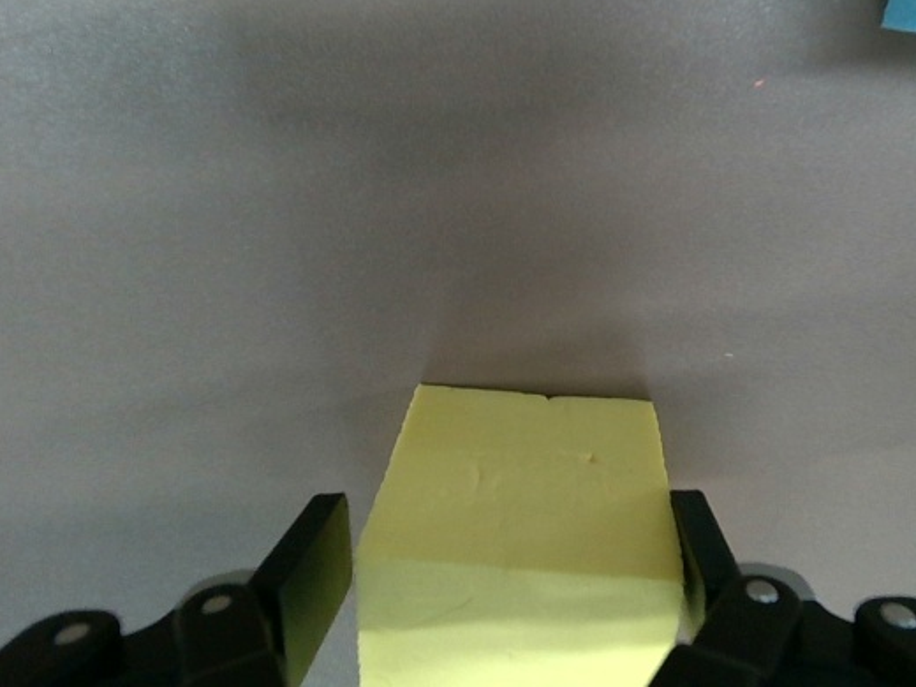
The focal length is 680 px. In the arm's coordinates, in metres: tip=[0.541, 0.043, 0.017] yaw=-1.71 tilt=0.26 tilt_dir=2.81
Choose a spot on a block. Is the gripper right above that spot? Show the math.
Block: at (520, 562)
Spot straight below the gripper: (509, 515)
Offset right in the image ≈ 0.006 m
Offset up in the image ≈ 0.019 m (as if seen from straight overhead; perspective puts the point's pixel below the landing spot)
Image right, in the arm's axes = (cos(yaw), sin(yaw)) = (cos(-1.71), sin(-1.71)) = (-0.139, -0.990)
Image up, in the arm's axes = (-sin(yaw), cos(yaw)) = (0.990, -0.139)
Move = offset right * image right + offset up * image up = 0.006 * (-0.139, -0.990) + 0.019 * (0.990, -0.139) = (0.018, -0.009) m
New position = tip + move = (0.541, 0.043) + (0.018, -0.009) = (0.559, 0.034) m
Distance to move = sqrt(0.018^2 + (-0.009)^2) = 0.02012 m
Lined up (within 0.02 m)? 0.02012 >= 0.02, so no
